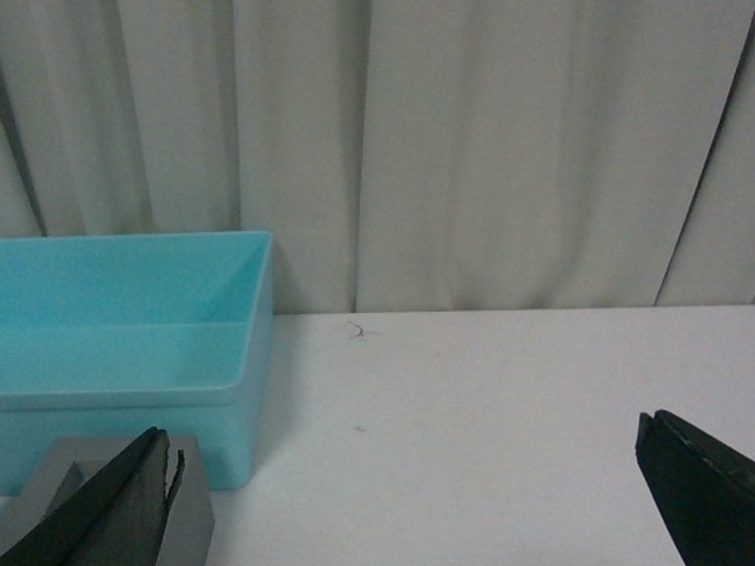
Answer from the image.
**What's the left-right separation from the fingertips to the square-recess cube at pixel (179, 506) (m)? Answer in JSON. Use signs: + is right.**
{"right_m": -0.094}

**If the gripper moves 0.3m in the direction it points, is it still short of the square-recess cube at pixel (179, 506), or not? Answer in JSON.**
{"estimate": false}

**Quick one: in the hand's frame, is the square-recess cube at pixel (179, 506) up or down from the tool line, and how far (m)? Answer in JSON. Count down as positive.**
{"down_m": 0.191}

